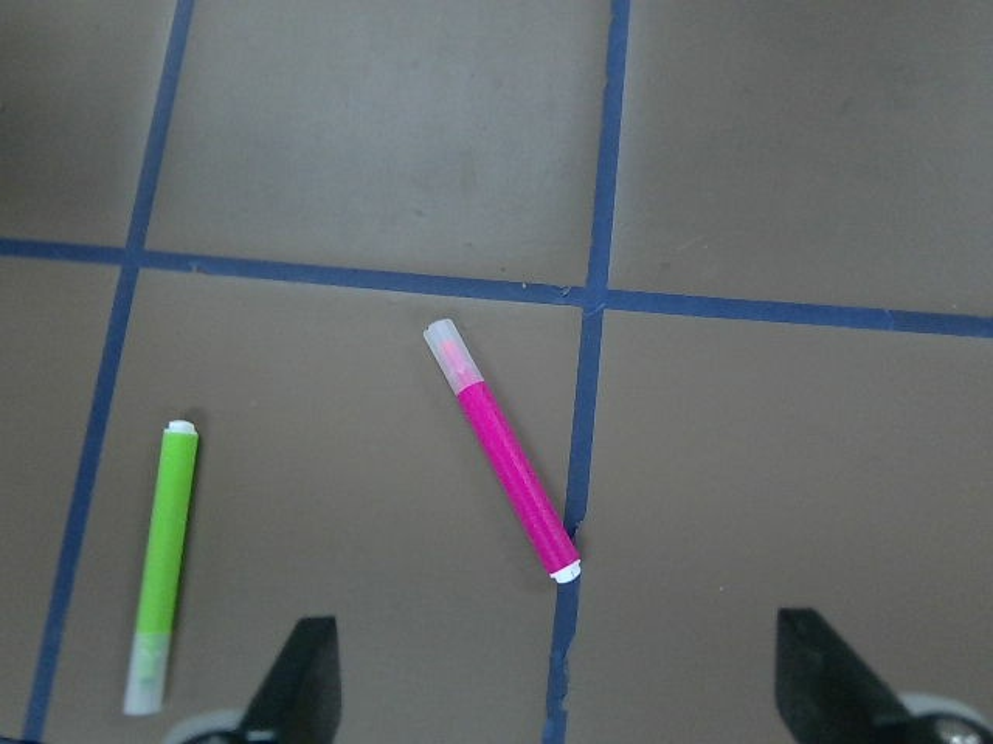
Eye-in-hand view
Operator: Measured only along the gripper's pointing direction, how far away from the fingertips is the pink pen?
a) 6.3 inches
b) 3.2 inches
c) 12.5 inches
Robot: a
